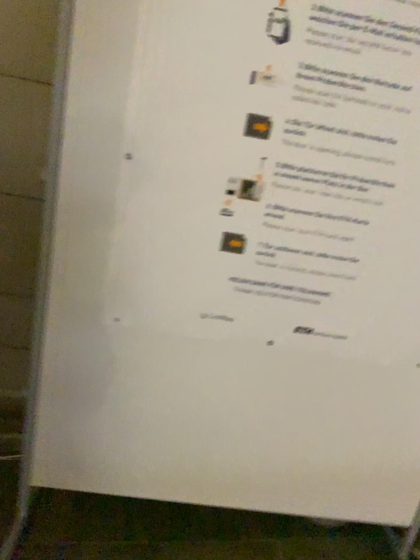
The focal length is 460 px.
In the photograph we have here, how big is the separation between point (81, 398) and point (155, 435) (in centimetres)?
24

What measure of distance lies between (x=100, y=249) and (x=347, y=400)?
0.81 metres

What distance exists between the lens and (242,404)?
1.32 metres

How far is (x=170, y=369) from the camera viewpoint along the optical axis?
1.27 m

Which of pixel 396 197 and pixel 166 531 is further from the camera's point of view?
pixel 166 531

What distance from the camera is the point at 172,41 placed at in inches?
40.6

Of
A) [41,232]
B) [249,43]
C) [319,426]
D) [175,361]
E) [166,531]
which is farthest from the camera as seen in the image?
[166,531]

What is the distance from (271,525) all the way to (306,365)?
68 cm

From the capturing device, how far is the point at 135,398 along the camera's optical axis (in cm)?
129

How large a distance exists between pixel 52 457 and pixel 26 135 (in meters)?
1.07

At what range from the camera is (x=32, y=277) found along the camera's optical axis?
173 cm

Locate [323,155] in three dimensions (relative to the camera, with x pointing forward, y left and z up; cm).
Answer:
(112, -28, 29)

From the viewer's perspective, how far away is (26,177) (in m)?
1.66

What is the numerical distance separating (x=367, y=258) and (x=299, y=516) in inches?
37.8

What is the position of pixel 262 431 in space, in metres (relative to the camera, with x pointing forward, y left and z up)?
(1.34, -0.15, -0.46)

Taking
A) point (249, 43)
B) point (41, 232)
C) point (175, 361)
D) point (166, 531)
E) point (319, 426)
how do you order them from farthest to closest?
point (166, 531) → point (319, 426) → point (175, 361) → point (41, 232) → point (249, 43)

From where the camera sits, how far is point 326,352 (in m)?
1.27

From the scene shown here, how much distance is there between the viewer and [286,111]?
108 centimetres

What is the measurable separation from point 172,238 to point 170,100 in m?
0.32

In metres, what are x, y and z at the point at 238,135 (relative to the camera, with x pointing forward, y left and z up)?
(1.10, -0.07, 0.33)

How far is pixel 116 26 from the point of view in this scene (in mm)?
1025

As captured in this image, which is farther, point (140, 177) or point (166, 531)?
point (166, 531)
